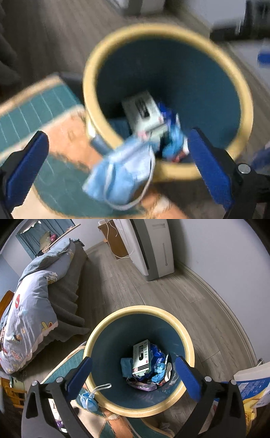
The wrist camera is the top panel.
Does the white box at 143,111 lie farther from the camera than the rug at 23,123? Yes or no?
yes

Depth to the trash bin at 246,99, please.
The depth is 25.8 centimeters.

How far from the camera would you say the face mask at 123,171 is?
Its depth is about 17.2 centimeters.

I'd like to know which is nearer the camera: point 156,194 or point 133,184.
It's point 133,184.

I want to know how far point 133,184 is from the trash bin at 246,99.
approx 21.7 centimeters

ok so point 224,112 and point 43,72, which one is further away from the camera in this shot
I'd go with point 43,72.

